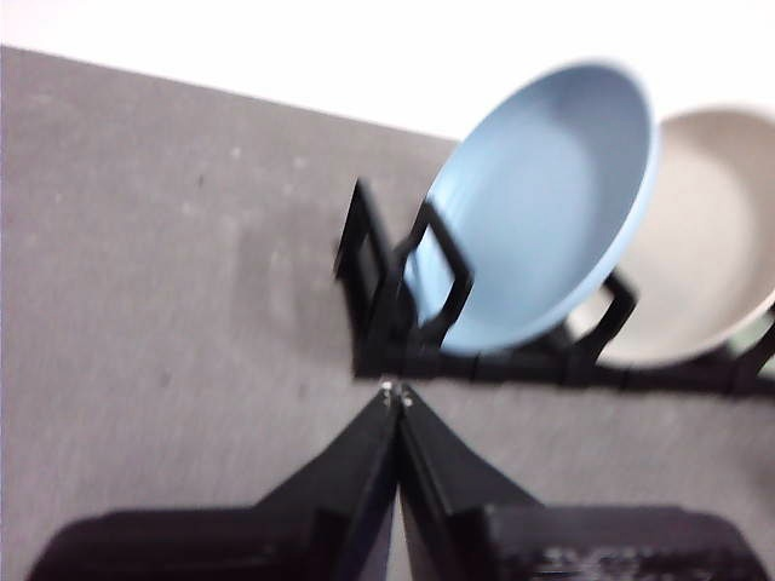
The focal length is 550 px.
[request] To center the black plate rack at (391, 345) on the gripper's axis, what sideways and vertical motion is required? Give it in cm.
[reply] It's 0.3 centimetres to the left and 7.8 centimetres down.
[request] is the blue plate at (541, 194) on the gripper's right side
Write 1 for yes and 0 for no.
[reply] 1
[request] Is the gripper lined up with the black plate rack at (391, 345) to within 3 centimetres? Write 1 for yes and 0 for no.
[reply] 0
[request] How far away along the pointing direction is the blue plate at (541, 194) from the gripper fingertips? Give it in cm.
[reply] The blue plate at (541, 194): 26.6 centimetres.
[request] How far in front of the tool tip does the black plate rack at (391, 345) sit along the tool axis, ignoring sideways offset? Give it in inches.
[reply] 7.4 inches in the pointing direction.
